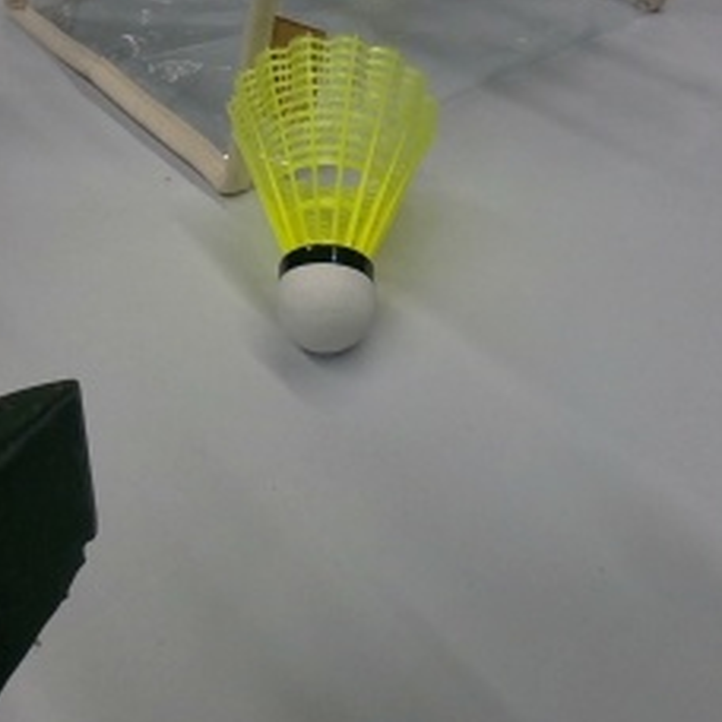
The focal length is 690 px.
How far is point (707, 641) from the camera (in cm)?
14.2
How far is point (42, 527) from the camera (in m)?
0.074
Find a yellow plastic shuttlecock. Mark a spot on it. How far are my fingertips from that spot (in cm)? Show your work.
Where the fingertips would meet: pixel (420, 403), depth ≈ 11.2 cm
Yellow plastic shuttlecock: pixel (330, 109), depth ≈ 19.1 cm
Forward = object depth - fingertip depth = 19.1 - 11.2 = 7.9 cm
Right of the fingertips ≈ -1.9 cm
Down from the fingertips ≈ -7.7 cm
Distance = √(forward² + right² + down²) = √(7.9² + (-1.9)² + (-7.7)²) = 11.2 cm
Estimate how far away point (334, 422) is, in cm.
18.0
